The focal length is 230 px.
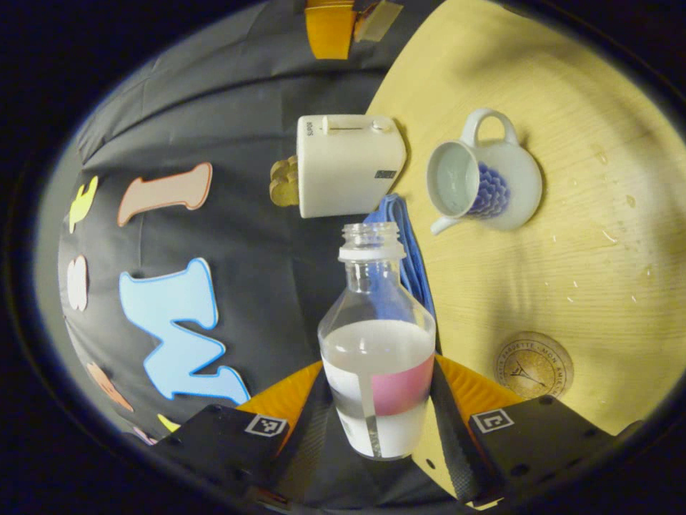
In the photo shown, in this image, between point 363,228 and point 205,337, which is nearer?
point 363,228

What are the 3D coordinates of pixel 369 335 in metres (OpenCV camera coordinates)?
(0.011, 0.037, 0.090)

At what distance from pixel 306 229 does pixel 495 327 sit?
0.400 metres

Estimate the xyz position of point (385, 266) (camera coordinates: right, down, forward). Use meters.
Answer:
(0.018, 0.004, 0.098)

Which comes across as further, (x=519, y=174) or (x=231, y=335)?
(x=231, y=335)

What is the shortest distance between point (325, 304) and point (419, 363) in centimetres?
38.5

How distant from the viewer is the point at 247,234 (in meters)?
0.454

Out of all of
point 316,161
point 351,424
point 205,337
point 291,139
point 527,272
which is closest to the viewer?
point 351,424

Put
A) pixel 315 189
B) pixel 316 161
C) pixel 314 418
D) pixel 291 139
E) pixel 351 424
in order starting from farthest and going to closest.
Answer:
pixel 291 139 > pixel 315 189 > pixel 316 161 > pixel 351 424 > pixel 314 418

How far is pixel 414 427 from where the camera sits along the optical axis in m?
0.098

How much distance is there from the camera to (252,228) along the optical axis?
45.7 cm

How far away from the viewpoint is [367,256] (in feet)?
0.313

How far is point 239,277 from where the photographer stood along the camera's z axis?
440 mm

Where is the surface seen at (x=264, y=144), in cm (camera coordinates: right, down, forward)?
(-20.3, -31.6, 48.0)

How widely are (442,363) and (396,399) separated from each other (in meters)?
0.042

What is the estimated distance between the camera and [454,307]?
0.845ft

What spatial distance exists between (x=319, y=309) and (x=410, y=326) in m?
0.386

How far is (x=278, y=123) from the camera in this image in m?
0.492

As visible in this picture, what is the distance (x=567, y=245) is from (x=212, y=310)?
56.4 centimetres

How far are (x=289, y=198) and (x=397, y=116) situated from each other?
26.4 cm

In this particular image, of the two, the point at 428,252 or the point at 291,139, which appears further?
the point at 291,139

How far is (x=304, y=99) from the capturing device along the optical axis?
0.499 metres

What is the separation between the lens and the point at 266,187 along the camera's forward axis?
0.474m
